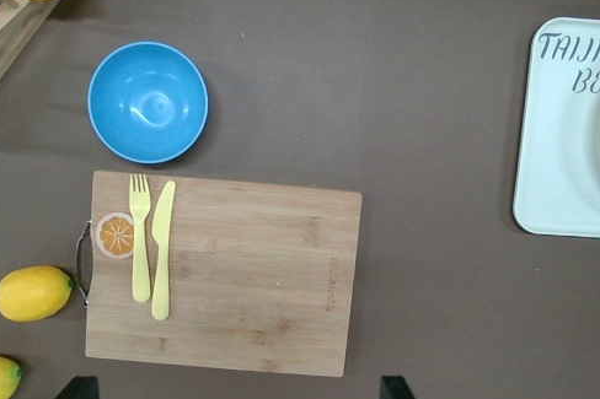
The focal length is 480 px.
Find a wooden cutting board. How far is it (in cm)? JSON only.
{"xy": [262, 253], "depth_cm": 59.1}
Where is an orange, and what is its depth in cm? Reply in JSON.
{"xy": [114, 226], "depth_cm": 58.3}
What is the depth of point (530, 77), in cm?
59.2
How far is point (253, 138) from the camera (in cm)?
59.3
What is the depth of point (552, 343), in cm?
62.4
